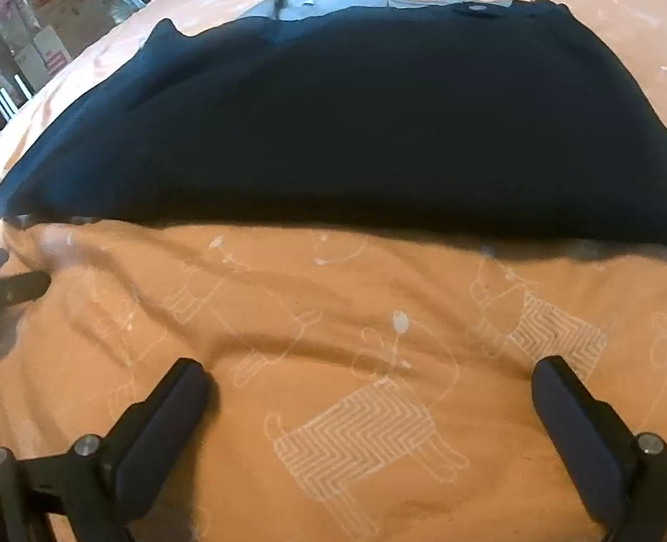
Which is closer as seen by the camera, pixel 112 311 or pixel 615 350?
pixel 615 350

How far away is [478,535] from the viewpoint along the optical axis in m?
0.08

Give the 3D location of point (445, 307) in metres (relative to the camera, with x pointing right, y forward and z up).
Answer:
(0.036, 0.120, -0.012)

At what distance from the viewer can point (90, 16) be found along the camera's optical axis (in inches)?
50.98

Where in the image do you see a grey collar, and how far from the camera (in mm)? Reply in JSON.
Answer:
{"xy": [322, 2], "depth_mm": 366}

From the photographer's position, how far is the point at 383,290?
12.7cm

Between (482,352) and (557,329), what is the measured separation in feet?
0.09

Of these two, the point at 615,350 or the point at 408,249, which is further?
the point at 408,249

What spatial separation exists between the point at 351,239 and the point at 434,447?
7.8 cm

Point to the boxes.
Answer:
(54, 2)

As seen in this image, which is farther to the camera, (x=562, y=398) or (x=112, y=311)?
(x=112, y=311)

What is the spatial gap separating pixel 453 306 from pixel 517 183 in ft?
0.17

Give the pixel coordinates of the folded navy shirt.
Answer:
(371, 128)

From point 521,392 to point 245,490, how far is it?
90 mm

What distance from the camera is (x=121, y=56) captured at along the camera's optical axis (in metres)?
0.54

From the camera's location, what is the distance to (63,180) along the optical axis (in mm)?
207

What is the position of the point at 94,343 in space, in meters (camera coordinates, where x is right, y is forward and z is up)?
(-0.108, 0.144, -0.033)

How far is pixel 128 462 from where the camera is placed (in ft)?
0.23

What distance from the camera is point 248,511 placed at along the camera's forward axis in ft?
0.32

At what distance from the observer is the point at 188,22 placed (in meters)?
0.52
